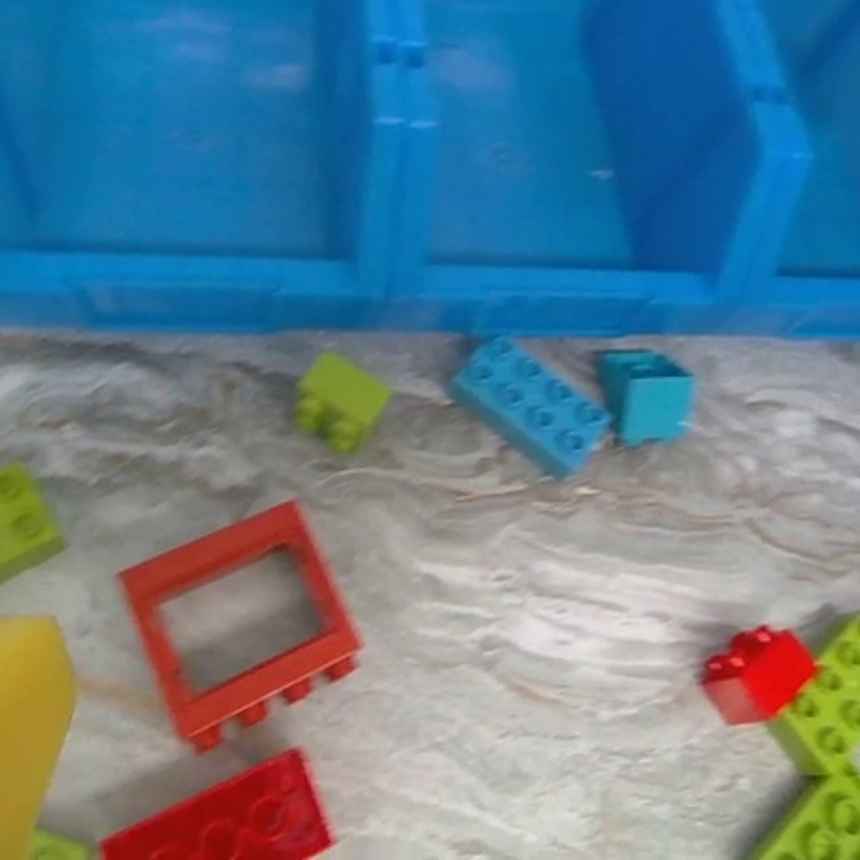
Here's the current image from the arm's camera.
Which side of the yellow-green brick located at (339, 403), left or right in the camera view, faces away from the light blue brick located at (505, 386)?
Left.
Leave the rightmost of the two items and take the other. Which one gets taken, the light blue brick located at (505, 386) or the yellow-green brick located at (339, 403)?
The yellow-green brick.
